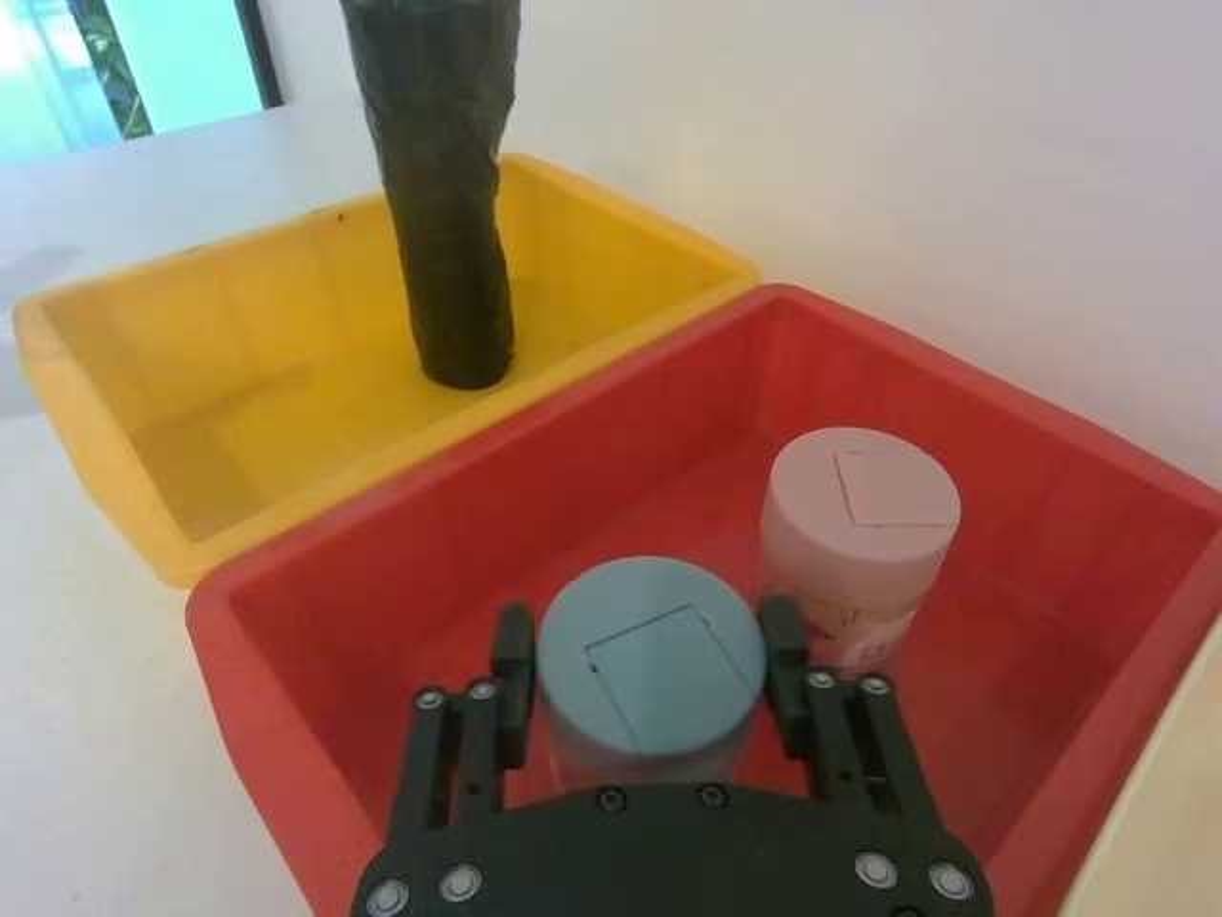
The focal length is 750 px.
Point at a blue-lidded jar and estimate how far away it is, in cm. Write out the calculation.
Pixel: (650, 660)
Opposite edges: (537, 661), (764, 661)
Span in pixels = 764 − 537 = 227 px
Actual span ≈ 4.9 cm
Depth = focal length × actual span ÷ span in pixels = 750 × 4.9 ÷ 227 = 16.2 cm
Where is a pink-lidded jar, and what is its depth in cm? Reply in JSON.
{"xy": [858, 507], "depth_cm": 19.2}
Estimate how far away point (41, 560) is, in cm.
28.3
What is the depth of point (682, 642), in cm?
16.3
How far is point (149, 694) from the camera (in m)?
0.246
